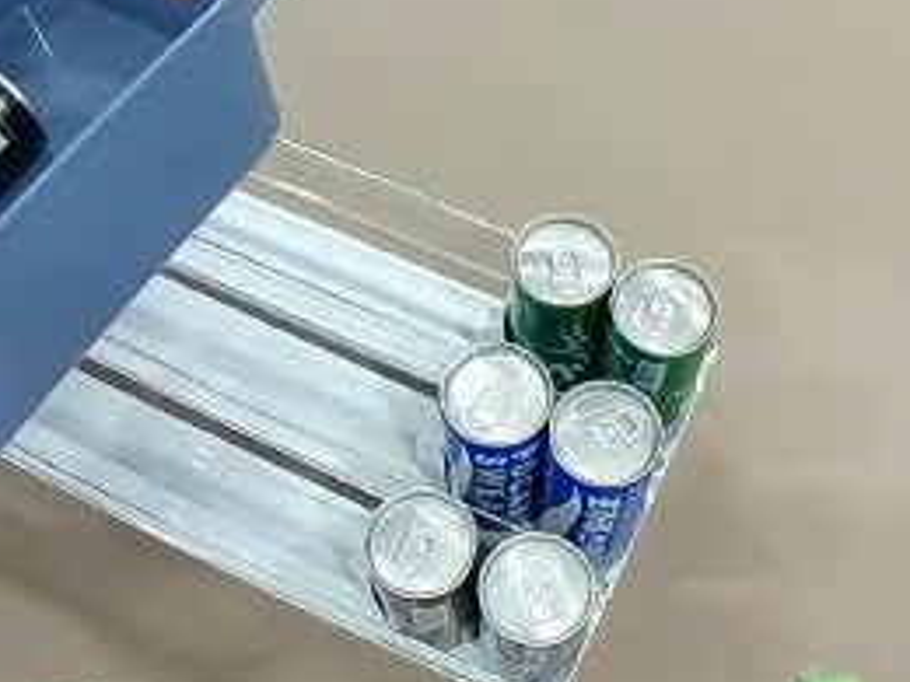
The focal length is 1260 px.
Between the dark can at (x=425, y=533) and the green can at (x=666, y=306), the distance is 0.16 metres.
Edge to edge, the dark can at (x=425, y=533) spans 0.05 metres.
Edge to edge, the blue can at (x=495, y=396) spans 0.04 metres.
